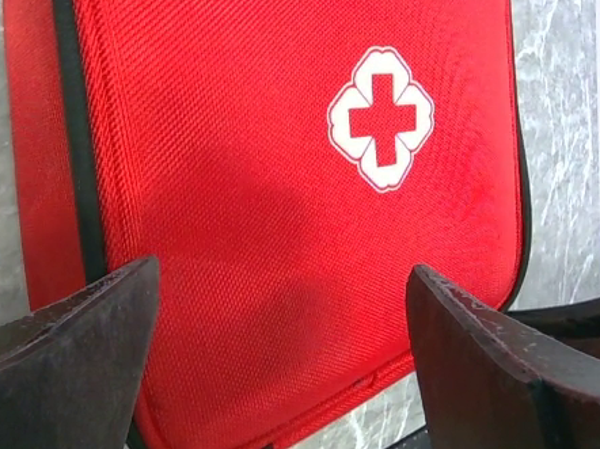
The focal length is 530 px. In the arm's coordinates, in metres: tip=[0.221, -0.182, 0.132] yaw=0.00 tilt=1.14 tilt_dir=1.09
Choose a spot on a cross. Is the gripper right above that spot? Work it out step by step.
Cross: pixel (379, 122)
Spot straight below the gripper: (220, 266)
Error right in the picture: about 0.075 m
Error up in the picture: about 0.057 m
Picture right, in the arm's axes = (cos(yaw), sin(yaw)) = (cos(0.00), sin(0.00)) = (1.000, 0.000)
Picture up, in the arm's axes = (-sin(yaw), cos(yaw)) = (0.000, 1.000)
Move = error right * picture right + error up * picture up = 0.075 * (1.000, 0.000) + 0.057 * (0.000, 1.000) = (0.075, 0.057) m
Goal = tip + move = (0.221, -0.182) + (0.075, 0.057) = (0.296, -0.125) m
Distance to move = sqrt(0.075^2 + 0.057^2) = 0.094 m
Lined up (within 0.02 m)? 0.094 >= 0.02, so no
